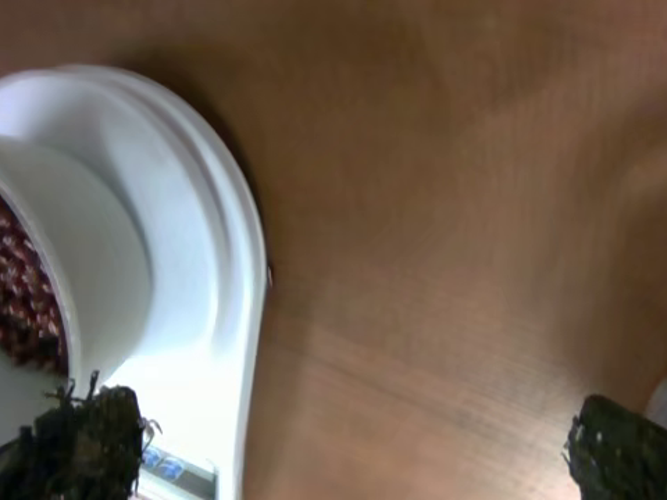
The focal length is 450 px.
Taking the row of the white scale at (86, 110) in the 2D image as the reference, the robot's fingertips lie below it.
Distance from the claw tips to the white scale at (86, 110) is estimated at 15.2cm.
